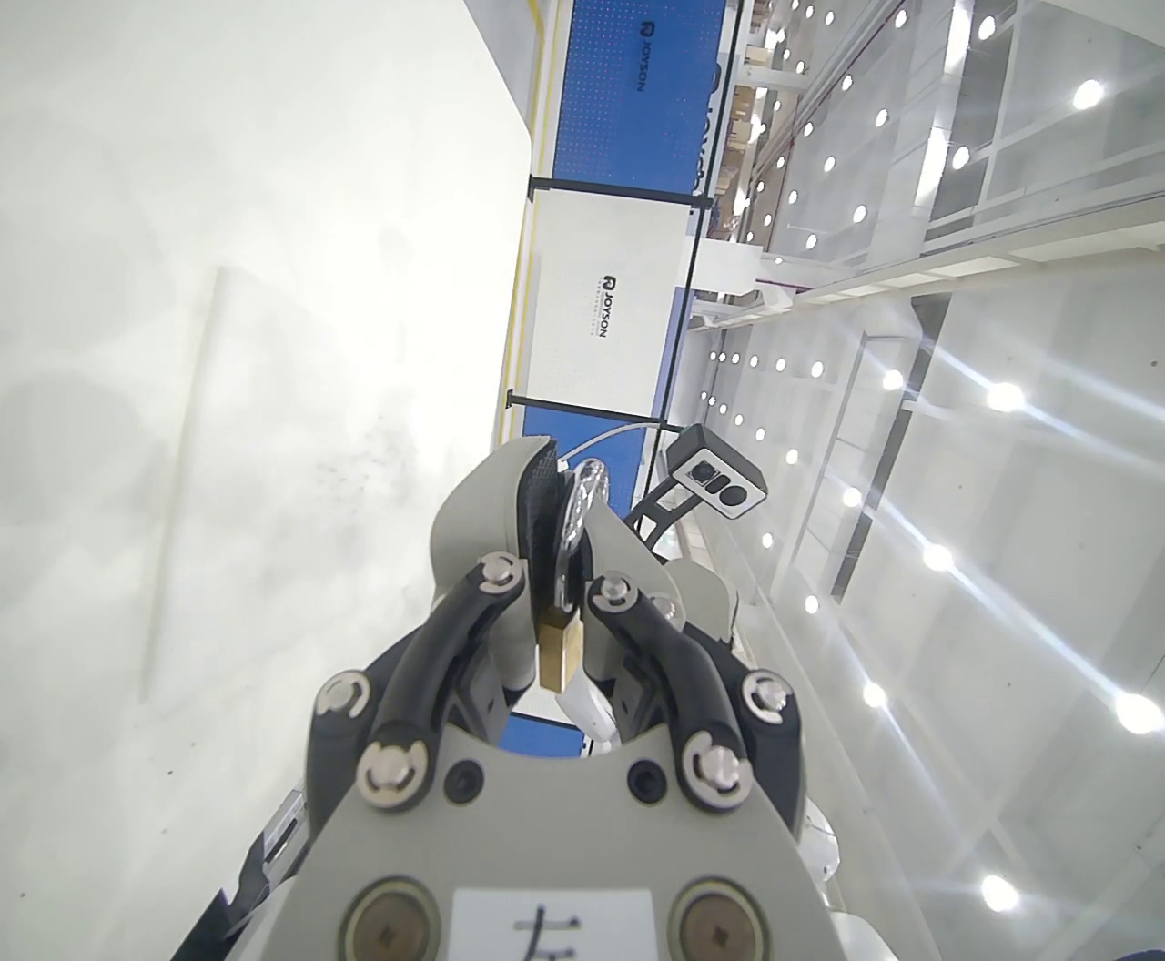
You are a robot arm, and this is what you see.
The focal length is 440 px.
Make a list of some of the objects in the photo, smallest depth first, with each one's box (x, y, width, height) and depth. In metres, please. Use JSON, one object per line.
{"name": "black gray camera", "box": [665, 424, 102, 95], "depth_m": 0.285}
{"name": "blue partition panel", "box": [553, 0, 172, 193], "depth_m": 2.415}
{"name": "white partition panel", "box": [527, 191, 161, 224], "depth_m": 2.865}
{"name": "blue partition panel", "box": [653, 288, 41, 129], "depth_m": 2.881}
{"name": "blue partition panel", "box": [522, 408, 123, 109], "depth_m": 3.225}

